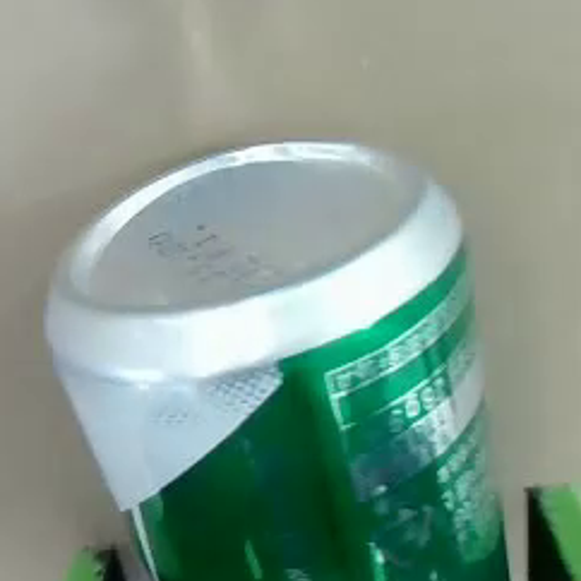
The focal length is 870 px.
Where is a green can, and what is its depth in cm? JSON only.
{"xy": [318, 526], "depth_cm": 10.1}
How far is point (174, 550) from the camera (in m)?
0.108
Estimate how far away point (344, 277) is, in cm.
9.4
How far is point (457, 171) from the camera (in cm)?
12.1
